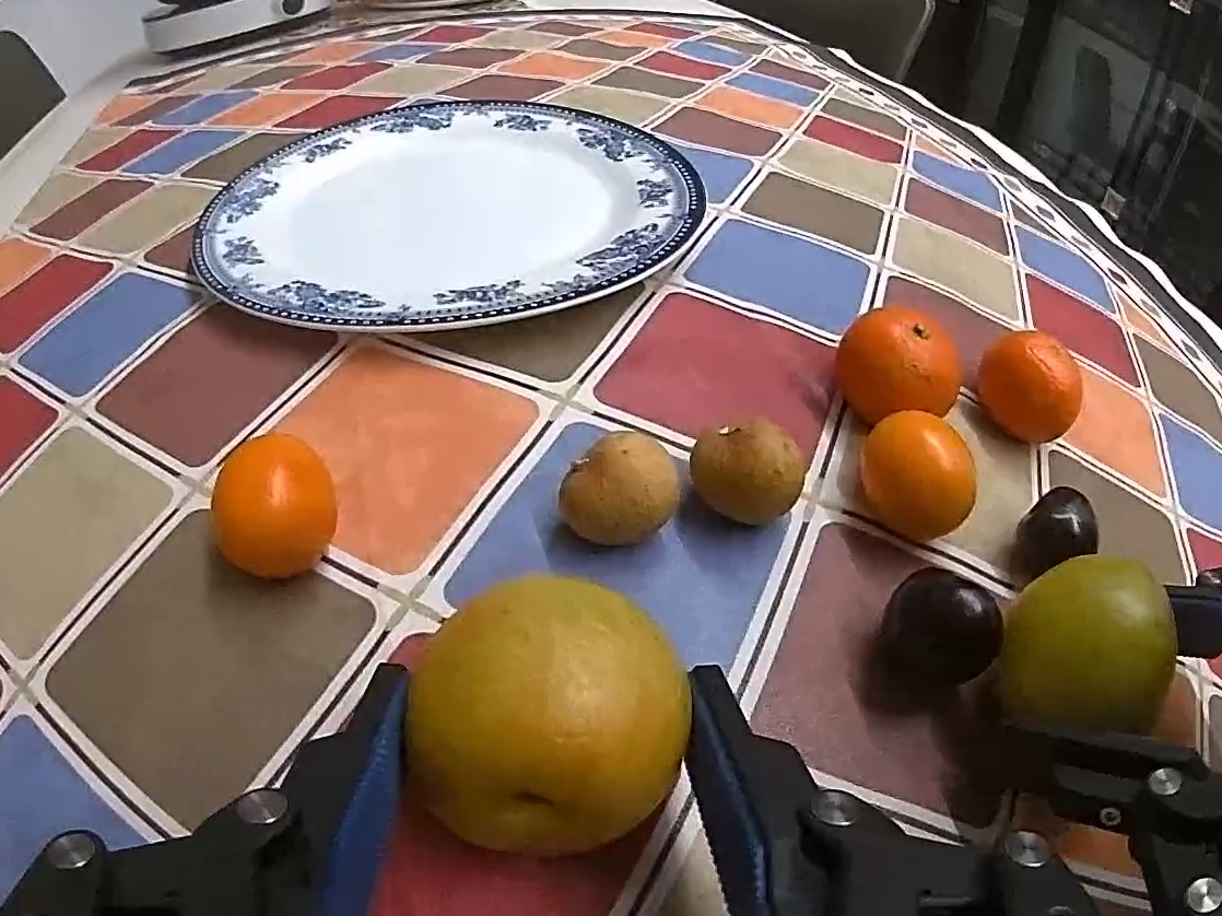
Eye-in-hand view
If air were blown at the blue-rimmed white plate at [419, 214] from the photo's middle outward, which way would the blue-rimmed white plate at [419, 214] be pushed, right or left?
Answer: Left.
If crop_x is updated from the small orange at [272, 505]'s center x to the large yellow fruit at [545, 732]'s center x, does the crop move toward the right or left?
Answer: Right.
Which direction, right or left in the image, do you nudge the small orange at [272, 505] to move it farther from the large yellow fruit at [545, 732]?
Answer: Left.
